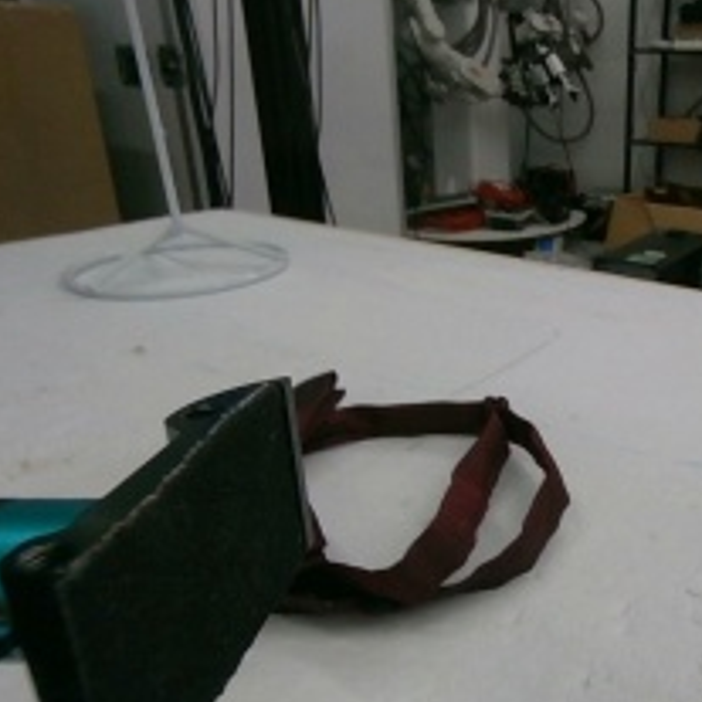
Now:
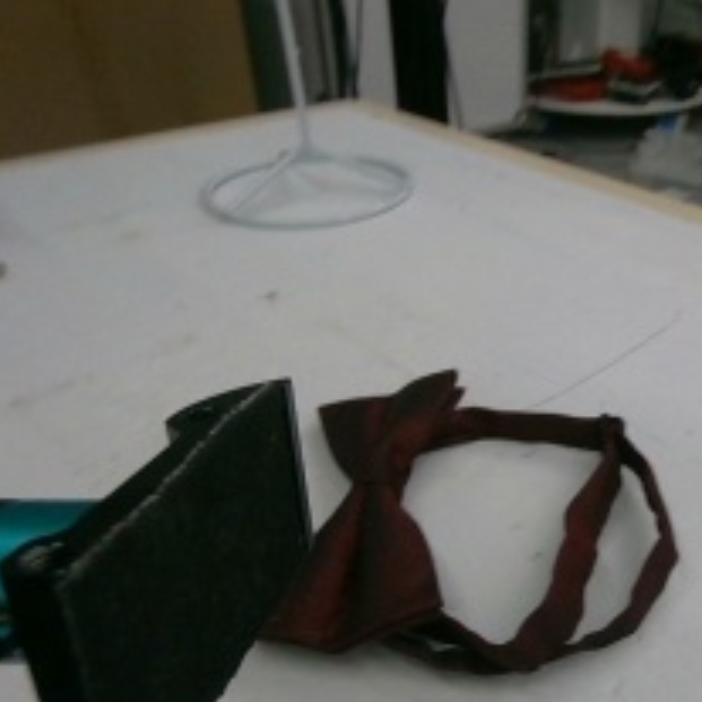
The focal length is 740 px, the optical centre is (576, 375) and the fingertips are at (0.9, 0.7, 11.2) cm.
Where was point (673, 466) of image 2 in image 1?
[560, 442]
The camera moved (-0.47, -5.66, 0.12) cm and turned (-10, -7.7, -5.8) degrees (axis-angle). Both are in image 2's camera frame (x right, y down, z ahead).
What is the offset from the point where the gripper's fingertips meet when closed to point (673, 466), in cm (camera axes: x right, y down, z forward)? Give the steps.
Same point in image 1: (560, 442)
Lens distortion: small
Without the rotation = (560, 442) rotated by (10, 7.7, 5.8) degrees = (660, 316)
Disparity in y = 316 - 466 = -150 px
Pixels from centre = 316 - 375 = -59 px
Depth = (focal length * move down - pixels from centre * move ahead) / disparity = (740 * (-5.66) - (-59) * 0.12) / (-150) = (-4188.4 - (-7.08)) / (-150) = -4181.32 / (-150) = 27.9 cm
Right of the camera = (x - centre x) * depth / focal length = (673 - 576) * 27.9 / 740 = 3.7 cm
Down from the camera = (y - centre y) * depth / focal length = (466 - 375) * 27.9 / 740 = 3.4 cm
Offset = (right, down, depth) - fingertips = (3.7, 3.4, 27.9) - (0.9, 0.7, 11.2) = (2.8, 2.7, 16.7) cm
Between the fingers? no
